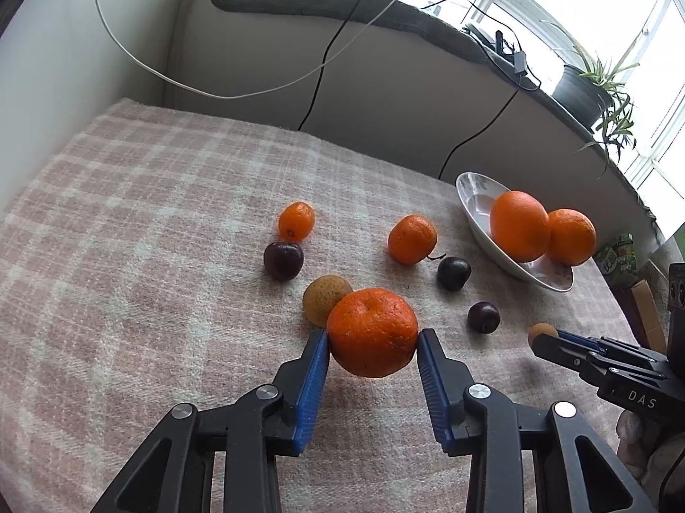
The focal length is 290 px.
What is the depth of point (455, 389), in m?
0.080
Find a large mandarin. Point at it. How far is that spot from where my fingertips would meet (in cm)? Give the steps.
Where the fingertips would meet: at (373, 338), depth ≈ 13.1 cm
Large mandarin: at (372, 326), depth ≈ 11.3 cm
Forward = object depth − fingertip depth = 11.3 − 13.1 = -1.8 cm
Right of the fingertips ≈ 0.0 cm
Down from the fingertips ≈ -1.0 cm
Total distance = √(forward² + right² + down²) = √((-1.8)² + 0.0² + (-1.0)²) = 2.1 cm
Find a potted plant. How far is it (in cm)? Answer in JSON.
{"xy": [591, 85], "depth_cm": 40.4}
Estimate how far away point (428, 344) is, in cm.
10.7
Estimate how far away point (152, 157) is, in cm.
18.1
